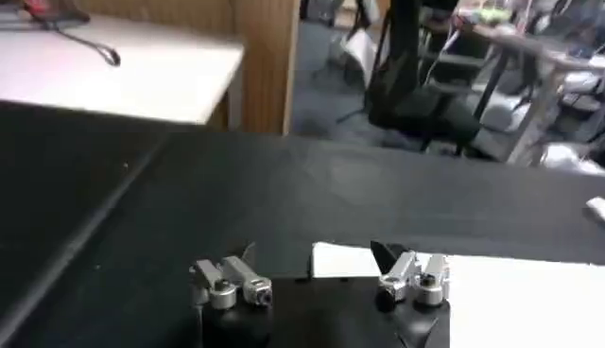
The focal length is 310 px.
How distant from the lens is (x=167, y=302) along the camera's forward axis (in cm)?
22.7

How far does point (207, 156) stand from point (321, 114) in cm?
228.8

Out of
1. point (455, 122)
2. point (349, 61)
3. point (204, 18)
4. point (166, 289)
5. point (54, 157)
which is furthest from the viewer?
point (349, 61)

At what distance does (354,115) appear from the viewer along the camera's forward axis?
8.682 feet

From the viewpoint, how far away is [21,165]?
0.325m

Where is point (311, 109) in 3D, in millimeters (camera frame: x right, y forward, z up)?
(95, 2675, 557)

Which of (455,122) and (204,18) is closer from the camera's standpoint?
(204,18)

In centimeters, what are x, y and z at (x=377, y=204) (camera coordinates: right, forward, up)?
(8.7, 35.1, -3.4)

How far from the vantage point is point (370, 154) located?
435mm

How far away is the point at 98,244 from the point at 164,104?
0.314m

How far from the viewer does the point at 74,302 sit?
21.7 cm

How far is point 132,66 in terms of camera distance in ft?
2.086

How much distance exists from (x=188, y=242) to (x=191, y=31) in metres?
0.851

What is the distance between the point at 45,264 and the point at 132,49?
634 millimetres

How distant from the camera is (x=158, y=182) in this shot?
1.093ft

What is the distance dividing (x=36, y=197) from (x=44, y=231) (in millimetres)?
51

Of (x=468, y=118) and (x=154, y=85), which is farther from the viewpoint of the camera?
(x=468, y=118)

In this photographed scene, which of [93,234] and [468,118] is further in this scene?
[468,118]

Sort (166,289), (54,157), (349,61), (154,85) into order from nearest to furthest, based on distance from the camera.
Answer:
1. (166,289)
2. (54,157)
3. (154,85)
4. (349,61)

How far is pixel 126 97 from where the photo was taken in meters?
0.515

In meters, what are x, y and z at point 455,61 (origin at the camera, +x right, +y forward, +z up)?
(1.744, 3.495, 1.265)

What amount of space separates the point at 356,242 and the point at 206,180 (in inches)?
6.91

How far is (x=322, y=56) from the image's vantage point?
407.6 centimetres
